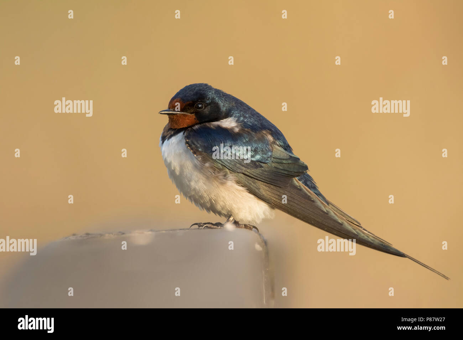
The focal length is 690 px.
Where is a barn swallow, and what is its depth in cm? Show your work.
Position in the image: (247, 167)
Edges: (161, 111), (446, 278)
Size in pixels = √((446 - 161)² + (278 - 111)²) = 330 px
True size ≈ 16.0 cm
Distance from the camera = focal length × true size / size in pixels = 690 × 16.0 / 330 = 33.5 cm
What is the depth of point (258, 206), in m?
0.334
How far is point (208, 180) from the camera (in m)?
0.328
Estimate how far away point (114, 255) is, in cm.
25.4
